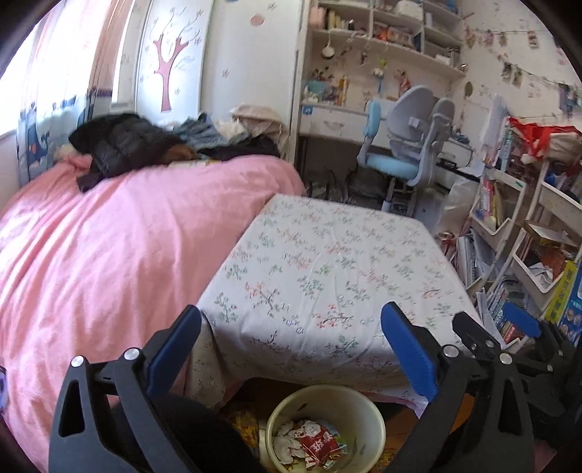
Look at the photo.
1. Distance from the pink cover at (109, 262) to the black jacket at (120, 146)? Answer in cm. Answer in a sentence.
That's roughly 74.2 cm.
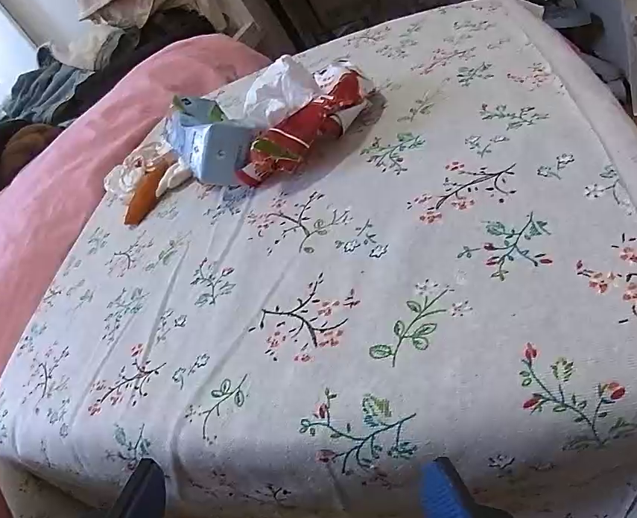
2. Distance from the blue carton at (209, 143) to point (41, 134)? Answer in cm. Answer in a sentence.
That's roughly 87.7 cm.
